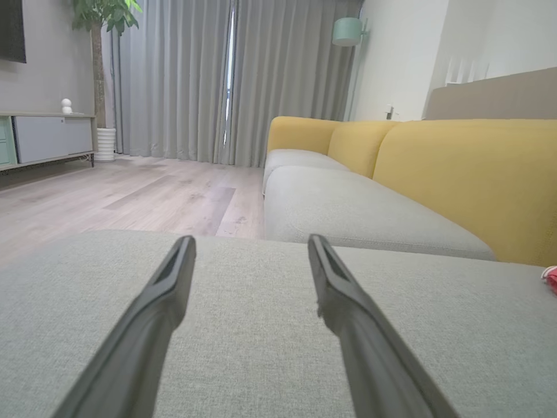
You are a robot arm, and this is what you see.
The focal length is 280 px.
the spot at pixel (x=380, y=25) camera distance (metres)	2.77
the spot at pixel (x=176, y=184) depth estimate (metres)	2.34
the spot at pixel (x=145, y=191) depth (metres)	2.05
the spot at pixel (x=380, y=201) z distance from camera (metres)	0.98
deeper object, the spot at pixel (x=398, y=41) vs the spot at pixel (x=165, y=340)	spot at pixel (x=398, y=41)
